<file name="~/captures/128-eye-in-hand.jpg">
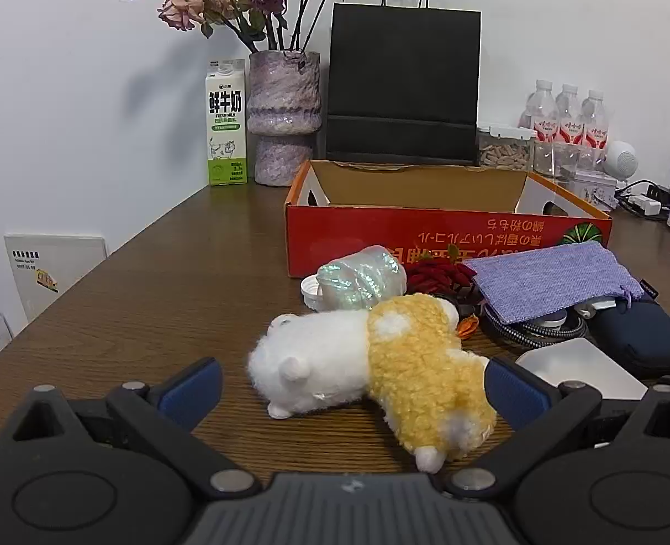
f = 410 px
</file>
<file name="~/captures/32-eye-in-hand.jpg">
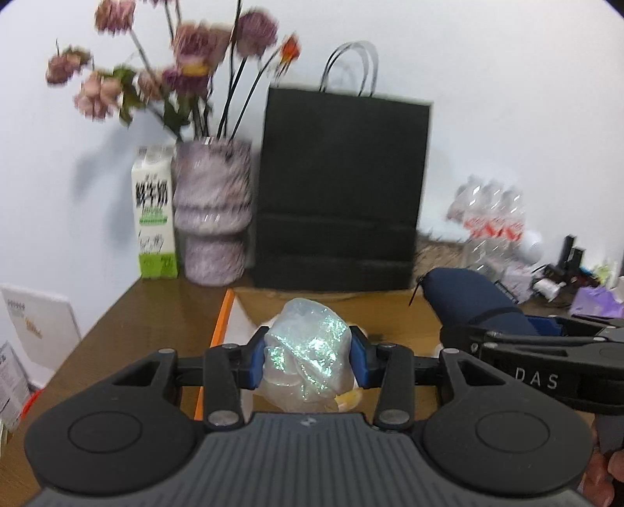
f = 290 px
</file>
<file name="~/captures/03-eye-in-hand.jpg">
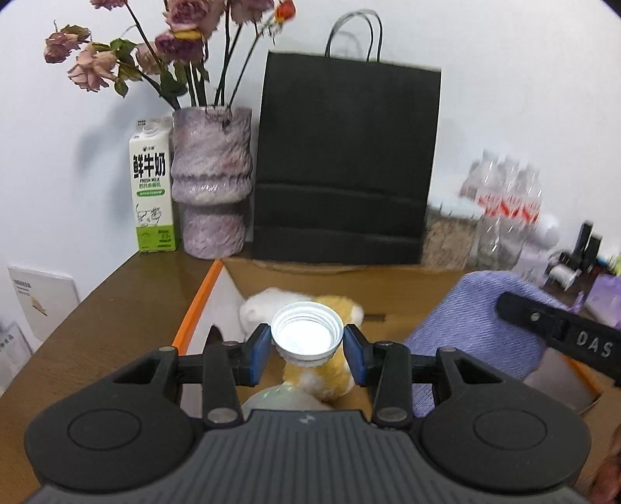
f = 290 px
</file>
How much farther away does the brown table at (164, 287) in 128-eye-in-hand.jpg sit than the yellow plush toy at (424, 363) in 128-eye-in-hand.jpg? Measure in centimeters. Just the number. 18
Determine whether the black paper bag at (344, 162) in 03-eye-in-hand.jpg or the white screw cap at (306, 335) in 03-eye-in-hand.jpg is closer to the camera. white screw cap
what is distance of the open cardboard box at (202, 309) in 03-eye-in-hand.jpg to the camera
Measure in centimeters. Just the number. 23
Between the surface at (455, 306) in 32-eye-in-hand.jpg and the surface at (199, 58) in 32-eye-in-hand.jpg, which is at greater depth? surface at (199, 58) in 32-eye-in-hand.jpg
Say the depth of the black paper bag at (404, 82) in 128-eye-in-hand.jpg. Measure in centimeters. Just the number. 63
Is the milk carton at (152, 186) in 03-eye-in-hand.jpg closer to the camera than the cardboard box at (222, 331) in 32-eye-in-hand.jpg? no
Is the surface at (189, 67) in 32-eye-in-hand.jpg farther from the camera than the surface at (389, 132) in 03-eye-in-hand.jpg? no
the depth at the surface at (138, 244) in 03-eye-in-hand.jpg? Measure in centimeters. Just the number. 46
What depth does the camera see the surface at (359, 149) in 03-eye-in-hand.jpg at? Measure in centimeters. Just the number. 38
